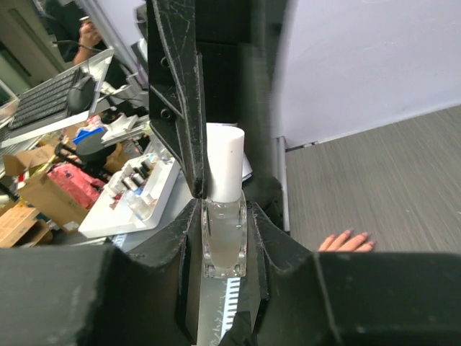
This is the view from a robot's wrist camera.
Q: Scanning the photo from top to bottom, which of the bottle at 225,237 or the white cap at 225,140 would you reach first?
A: the white cap
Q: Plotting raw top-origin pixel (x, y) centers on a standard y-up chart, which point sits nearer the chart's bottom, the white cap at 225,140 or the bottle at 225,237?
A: the white cap
